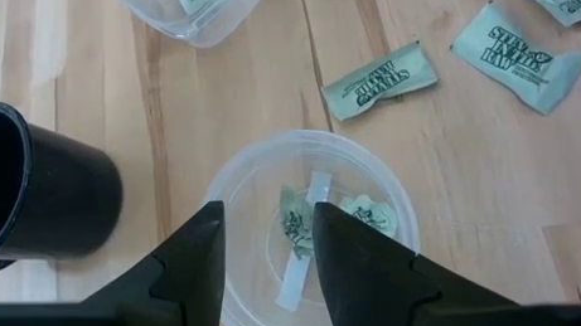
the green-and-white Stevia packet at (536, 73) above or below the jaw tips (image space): above
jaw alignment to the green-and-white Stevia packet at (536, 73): right 14.4 centimeters / up 2.1 centimeters
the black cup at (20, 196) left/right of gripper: left
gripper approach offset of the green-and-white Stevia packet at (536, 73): 11.0 centimeters
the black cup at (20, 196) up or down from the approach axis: down
